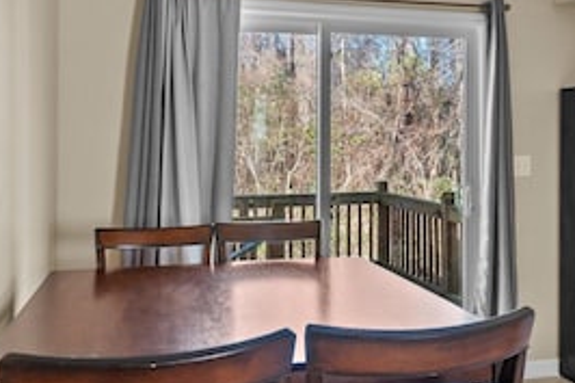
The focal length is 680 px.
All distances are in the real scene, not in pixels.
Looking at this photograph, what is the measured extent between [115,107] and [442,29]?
73.6 inches

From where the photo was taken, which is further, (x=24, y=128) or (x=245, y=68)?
(x=245, y=68)

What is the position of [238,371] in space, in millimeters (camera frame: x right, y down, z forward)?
(-72, 269, 1067)

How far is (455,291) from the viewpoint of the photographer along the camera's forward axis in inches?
160

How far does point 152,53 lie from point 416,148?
159 centimetres

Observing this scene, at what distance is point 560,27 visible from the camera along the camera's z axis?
12.9 feet

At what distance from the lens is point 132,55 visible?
3.36 metres

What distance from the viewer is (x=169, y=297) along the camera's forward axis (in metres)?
2.06

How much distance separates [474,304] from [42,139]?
8.23 feet

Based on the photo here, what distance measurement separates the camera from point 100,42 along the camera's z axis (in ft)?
10.9

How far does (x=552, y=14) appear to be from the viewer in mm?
3905

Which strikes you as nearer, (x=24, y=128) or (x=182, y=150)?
(x=24, y=128)

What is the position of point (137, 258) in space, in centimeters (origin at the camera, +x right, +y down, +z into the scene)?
(-69, 30, 323)

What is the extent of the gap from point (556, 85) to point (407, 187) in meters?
1.08

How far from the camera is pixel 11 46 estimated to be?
2.11 m

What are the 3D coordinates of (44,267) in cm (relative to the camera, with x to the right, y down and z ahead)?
(-103, 31, 297)

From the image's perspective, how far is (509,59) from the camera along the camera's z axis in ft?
12.6

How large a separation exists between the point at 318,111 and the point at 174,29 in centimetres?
92

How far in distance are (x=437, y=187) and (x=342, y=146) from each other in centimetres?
64

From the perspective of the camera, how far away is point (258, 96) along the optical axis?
3.63m

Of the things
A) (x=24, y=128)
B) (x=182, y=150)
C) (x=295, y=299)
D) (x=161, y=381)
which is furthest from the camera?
(x=182, y=150)

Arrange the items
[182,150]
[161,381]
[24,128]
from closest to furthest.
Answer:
[161,381]
[24,128]
[182,150]

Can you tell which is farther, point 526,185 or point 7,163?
point 526,185
